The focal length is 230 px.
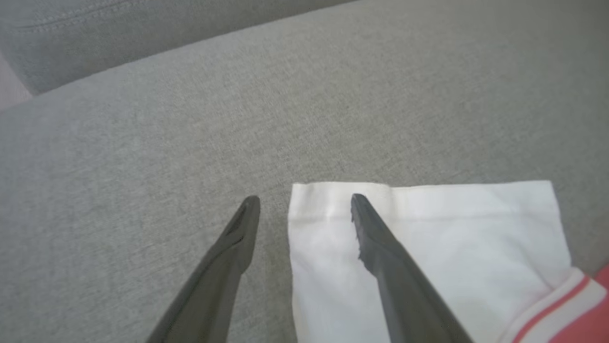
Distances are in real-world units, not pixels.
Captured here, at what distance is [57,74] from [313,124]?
0.936 feet

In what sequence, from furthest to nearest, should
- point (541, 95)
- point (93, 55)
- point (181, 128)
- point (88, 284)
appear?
1. point (93, 55)
2. point (541, 95)
3. point (181, 128)
4. point (88, 284)

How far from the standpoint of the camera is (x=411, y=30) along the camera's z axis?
171mm

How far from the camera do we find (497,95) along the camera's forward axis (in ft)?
0.490

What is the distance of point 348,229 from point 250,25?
0.918 feet

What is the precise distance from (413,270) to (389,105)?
0.105 meters

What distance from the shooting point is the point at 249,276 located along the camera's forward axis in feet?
0.344

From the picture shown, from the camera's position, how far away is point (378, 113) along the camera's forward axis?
0.138 meters

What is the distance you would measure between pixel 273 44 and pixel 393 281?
0.535 ft

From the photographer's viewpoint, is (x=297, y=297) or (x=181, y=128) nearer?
(x=297, y=297)

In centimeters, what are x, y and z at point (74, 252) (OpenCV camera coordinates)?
(-10.8, 3.3, 10.4)

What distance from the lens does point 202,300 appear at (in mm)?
60

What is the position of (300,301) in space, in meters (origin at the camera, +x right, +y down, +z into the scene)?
(-0.002, 0.053, 0.102)

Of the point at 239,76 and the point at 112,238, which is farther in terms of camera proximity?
the point at 239,76

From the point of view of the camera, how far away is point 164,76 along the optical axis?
146 millimetres

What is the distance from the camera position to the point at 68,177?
4.61 inches

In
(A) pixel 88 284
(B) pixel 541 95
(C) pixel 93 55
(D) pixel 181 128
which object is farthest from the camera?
(C) pixel 93 55

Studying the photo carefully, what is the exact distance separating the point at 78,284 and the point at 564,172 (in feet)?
0.878

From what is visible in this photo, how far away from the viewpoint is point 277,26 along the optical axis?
0.170 meters

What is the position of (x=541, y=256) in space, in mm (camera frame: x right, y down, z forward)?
(114, 36, 106)

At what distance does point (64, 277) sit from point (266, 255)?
93 millimetres

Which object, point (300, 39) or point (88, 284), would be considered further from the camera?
point (300, 39)

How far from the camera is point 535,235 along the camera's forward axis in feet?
0.363
